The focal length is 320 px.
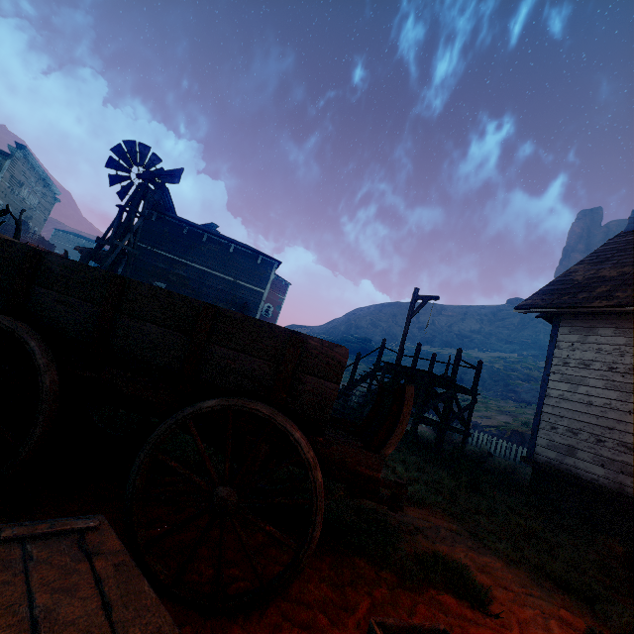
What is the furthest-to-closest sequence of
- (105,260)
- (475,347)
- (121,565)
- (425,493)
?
(475,347)
(105,260)
(425,493)
(121,565)

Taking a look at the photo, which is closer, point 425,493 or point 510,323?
point 425,493

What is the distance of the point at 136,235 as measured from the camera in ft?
43.8

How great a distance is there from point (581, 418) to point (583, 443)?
557 mm

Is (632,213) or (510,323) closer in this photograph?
(632,213)

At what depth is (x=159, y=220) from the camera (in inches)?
720

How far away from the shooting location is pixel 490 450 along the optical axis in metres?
18.2

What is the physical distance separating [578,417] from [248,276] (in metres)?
16.7

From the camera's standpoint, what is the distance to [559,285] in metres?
9.66

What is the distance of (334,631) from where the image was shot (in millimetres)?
1869

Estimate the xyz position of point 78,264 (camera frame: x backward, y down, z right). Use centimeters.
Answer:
(-221, -36, -166)

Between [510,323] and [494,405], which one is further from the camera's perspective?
[510,323]

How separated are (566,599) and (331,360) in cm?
384

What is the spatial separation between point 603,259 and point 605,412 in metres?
5.89

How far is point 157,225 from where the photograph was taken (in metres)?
18.2

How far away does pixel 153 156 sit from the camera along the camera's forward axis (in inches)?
562

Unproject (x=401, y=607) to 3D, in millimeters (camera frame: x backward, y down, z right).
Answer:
(-2316, 2125, 619)

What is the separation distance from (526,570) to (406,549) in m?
1.69

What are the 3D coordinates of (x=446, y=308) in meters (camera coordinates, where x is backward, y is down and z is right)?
(-77.69, -2.06, 31.68)

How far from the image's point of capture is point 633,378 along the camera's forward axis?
7.01 m

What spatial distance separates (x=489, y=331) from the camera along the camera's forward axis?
6812 centimetres

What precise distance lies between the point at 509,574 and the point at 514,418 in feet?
86.1

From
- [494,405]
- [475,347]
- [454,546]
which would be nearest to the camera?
[454,546]
